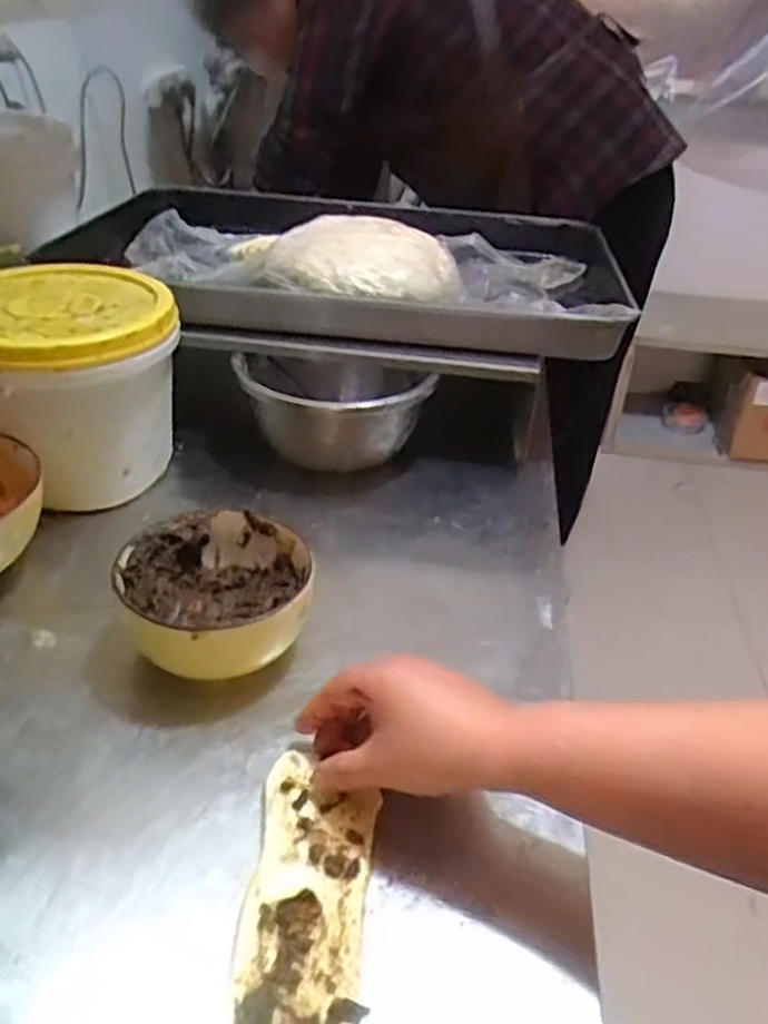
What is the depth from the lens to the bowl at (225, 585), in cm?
54.9
